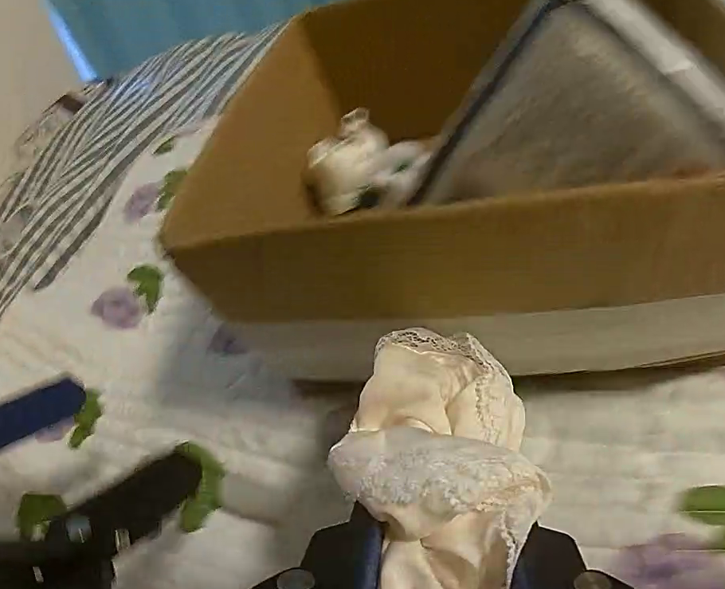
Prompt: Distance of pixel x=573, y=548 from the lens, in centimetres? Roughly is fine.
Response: 8 centimetres

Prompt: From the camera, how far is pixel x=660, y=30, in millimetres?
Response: 112 millimetres

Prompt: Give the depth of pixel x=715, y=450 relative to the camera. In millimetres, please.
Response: 140 millimetres

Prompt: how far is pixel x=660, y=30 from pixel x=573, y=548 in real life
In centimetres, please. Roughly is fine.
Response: 14 centimetres

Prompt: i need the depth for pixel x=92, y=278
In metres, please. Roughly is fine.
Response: 0.36 metres

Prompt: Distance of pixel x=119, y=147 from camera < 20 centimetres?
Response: no

